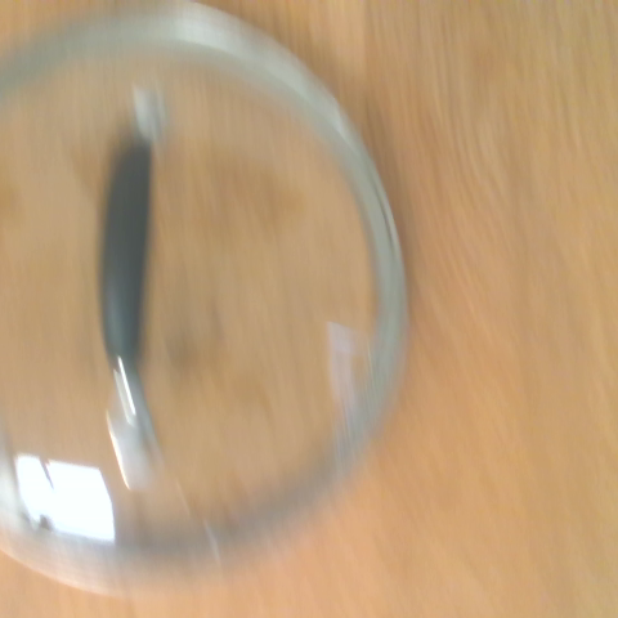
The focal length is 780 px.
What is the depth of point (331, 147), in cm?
28.1
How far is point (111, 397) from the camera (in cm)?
26.7
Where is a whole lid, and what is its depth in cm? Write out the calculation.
Location: (143, 280)
Endpoints: (31, 46), (248, 535)
Size in pixels = √((248 − 31)² + (535 − 46)²) = 535 px
Real size ≈ 18.8 cm
Distance from the camera = focal length × real size / size in pixels = 780 × 18.8 / 535 = 27.4 cm
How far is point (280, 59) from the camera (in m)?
0.283
